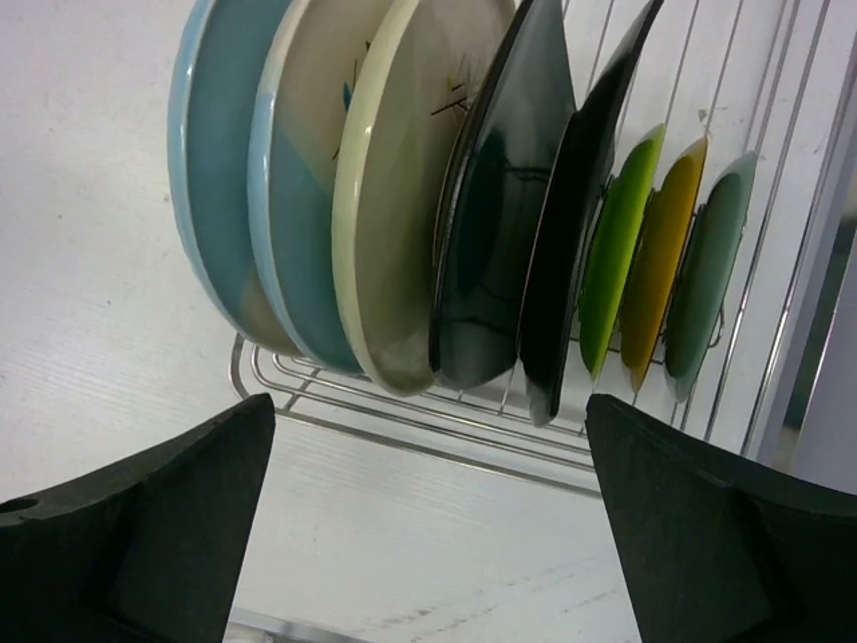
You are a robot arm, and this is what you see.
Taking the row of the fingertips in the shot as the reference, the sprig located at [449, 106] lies above it.
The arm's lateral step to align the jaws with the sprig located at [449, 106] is 9 millimeters right.
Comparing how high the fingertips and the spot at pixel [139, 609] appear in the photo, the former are higher.
